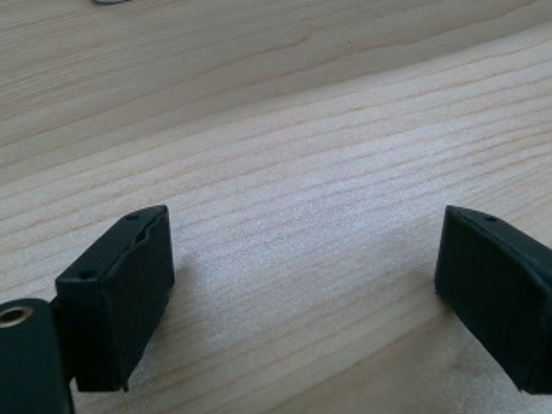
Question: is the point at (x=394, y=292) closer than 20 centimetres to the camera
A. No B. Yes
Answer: B

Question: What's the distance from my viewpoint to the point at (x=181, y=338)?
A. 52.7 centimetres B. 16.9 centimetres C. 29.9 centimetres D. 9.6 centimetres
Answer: D

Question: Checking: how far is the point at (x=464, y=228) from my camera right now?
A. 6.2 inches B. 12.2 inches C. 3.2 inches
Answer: C

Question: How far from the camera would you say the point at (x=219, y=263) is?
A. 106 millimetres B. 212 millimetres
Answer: A

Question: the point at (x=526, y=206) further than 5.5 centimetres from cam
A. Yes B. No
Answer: A

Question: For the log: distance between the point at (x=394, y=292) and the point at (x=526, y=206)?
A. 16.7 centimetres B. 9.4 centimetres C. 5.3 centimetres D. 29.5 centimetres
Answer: C

